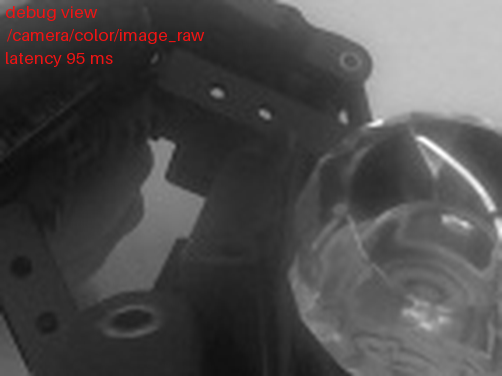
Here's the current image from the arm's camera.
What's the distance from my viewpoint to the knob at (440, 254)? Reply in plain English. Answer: Approximately 8.3 centimeters.
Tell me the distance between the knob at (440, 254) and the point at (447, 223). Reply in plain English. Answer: Estimated: 0.4 centimeters.
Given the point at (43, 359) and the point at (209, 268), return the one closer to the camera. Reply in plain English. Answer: The point at (209, 268), it seems.
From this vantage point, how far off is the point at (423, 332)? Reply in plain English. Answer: That's 7.9 centimeters.
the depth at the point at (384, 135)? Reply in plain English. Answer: Close to 8.7 centimeters.
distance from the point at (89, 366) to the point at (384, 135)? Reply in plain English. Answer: Looks like 4.1 centimeters.
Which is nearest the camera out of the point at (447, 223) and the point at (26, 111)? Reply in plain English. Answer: The point at (447, 223), it seems.
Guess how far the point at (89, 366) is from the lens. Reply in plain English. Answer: Maybe 6.8 centimeters.
